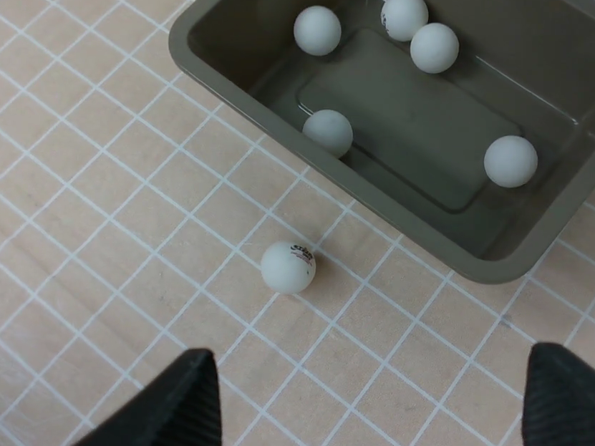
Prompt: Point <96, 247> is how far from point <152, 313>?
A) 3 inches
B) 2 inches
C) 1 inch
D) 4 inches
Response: A

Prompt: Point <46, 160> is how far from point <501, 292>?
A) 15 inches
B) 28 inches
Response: A

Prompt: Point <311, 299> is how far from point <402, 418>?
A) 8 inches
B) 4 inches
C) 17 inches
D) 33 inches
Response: B

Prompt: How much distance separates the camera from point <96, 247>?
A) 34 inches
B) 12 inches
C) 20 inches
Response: C

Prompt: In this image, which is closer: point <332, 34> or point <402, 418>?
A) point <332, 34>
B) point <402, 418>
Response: B

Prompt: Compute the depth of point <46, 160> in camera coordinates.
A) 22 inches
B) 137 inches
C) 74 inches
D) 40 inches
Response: A

